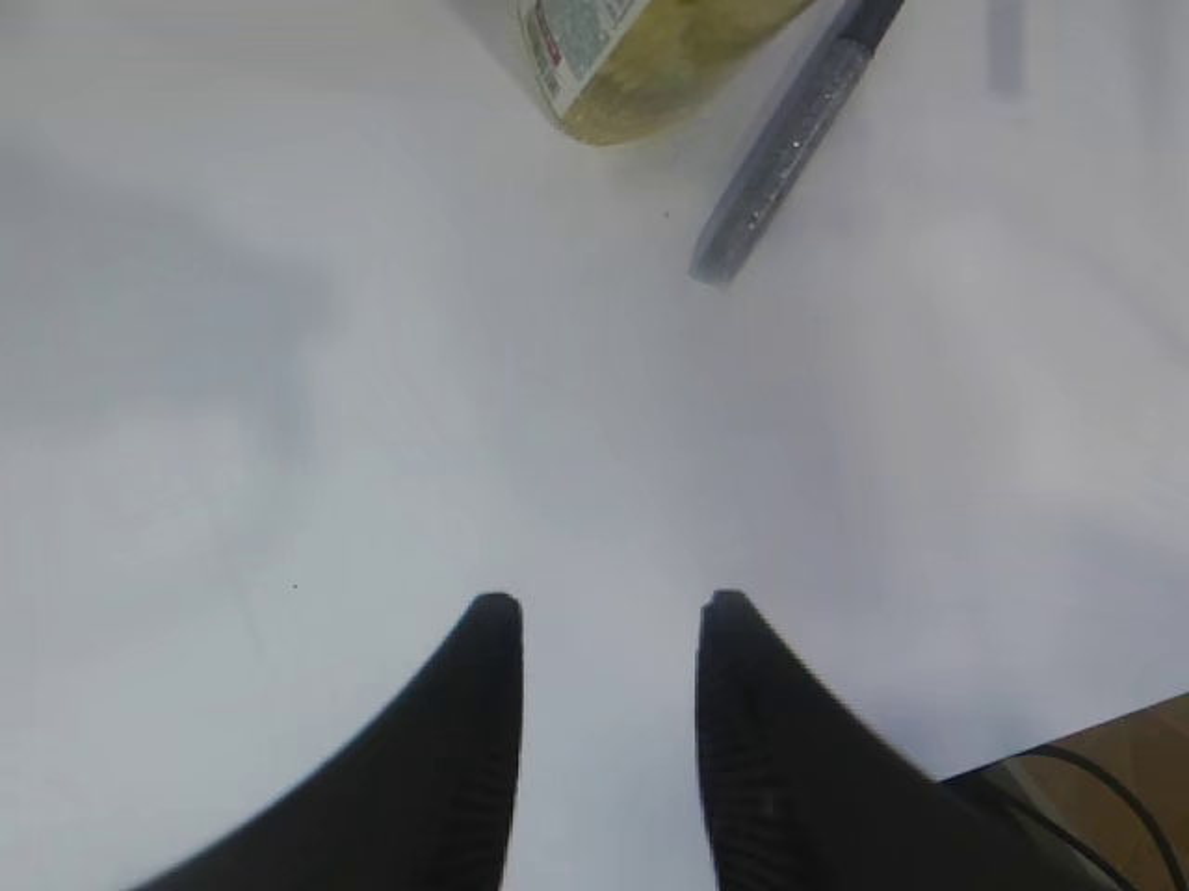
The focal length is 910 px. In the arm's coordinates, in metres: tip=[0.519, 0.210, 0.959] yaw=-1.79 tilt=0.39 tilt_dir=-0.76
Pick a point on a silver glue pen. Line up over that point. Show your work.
Silver glue pen: at (777, 158)
Where the gripper would land: (486, 488)
Offset right in the picture ≈ 0.100 m
Offset up in the picture ≈ 0.115 m
Picture right, in the arm's axes = (cos(yaw), sin(yaw)) = (cos(-1.79), sin(-1.79)) = (-0.217, -0.976)
Picture up, in the arm's axes = (-sin(yaw), cos(yaw)) = (0.976, -0.217)
Move = offset right · picture right + offset up · picture up = 0.100 · (-0.217, -0.976) + 0.115 · (0.976, -0.217) = (0.091, -0.123) m
Target = tip + move = (0.519, 0.210) + (0.091, -0.123) = (0.610, 0.087) m
Length of the move = √(0.091² + (-0.123)²) = 0.153 m
Already lined up (within 0.02 m)? 0.153 ≥ 0.02, so no
